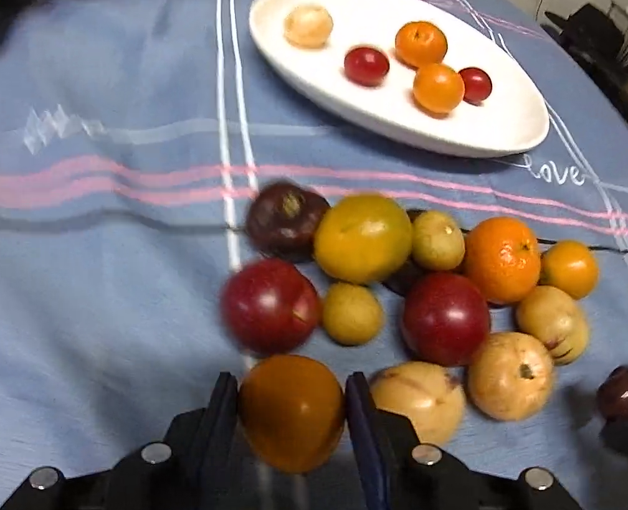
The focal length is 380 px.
Prompt: Is the camera closer to the spot at pixel x=489, y=93 than to the spot at pixel x=87, y=438? (yes/no)
Response: no

Prompt: Find the real distance, not the image one, between the spot at pixel x=489, y=93 and the spot at pixel x=87, y=438. I need it in inches.
Response: 13.9 inches

Prompt: Next: the spot at pixel x=477, y=406 or the spot at pixel x=286, y=113, which is closer to the camera?
Response: the spot at pixel x=477, y=406

